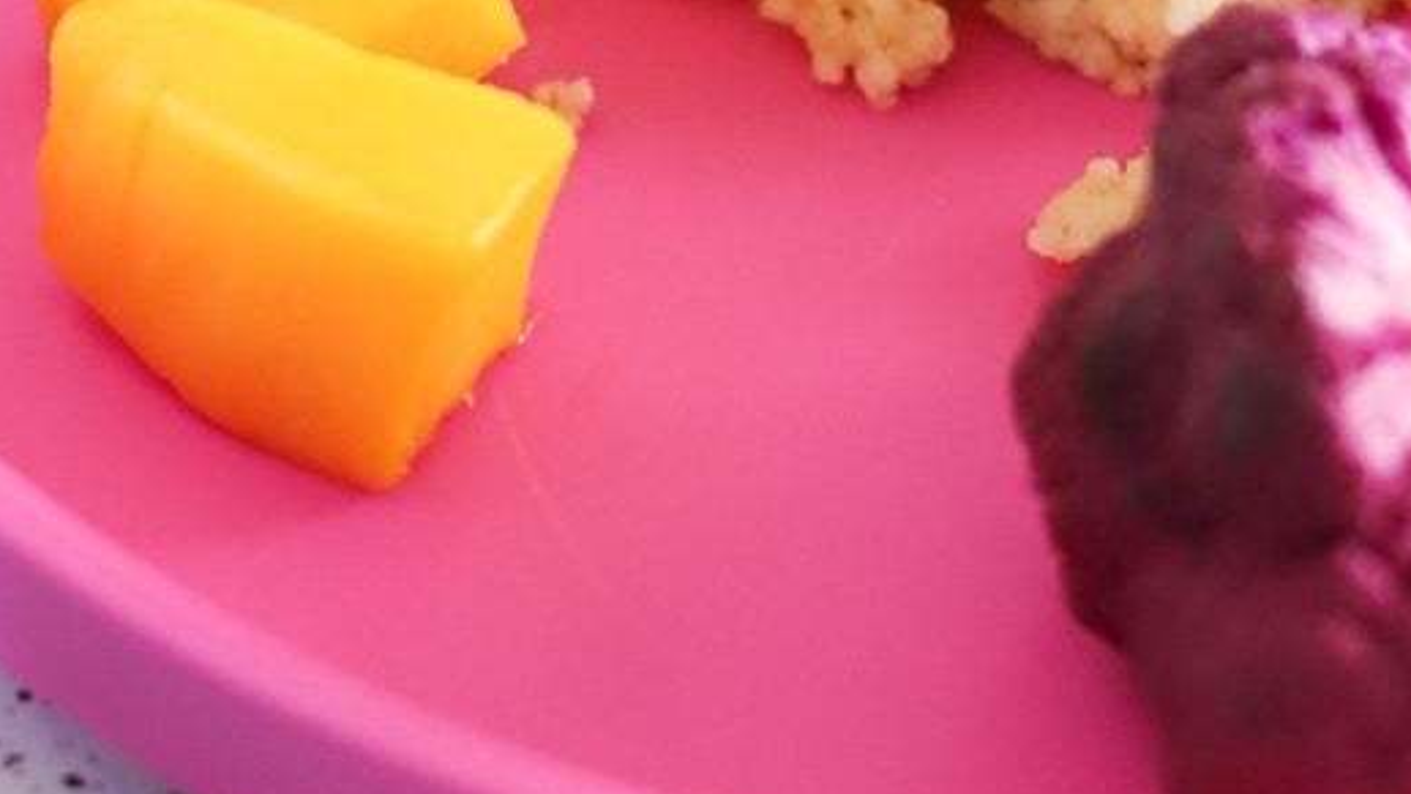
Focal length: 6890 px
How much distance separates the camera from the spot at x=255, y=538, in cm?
Maybe 40.1cm.

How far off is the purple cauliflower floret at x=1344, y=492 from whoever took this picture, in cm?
The camera is 36.4cm from the purple cauliflower floret at x=1344, y=492.

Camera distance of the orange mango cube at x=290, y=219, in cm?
The depth is 39.7cm.

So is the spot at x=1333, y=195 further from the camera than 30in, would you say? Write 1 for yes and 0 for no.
0

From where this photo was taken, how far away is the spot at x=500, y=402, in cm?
41.0cm.

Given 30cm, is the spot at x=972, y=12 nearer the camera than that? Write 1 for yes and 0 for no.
0

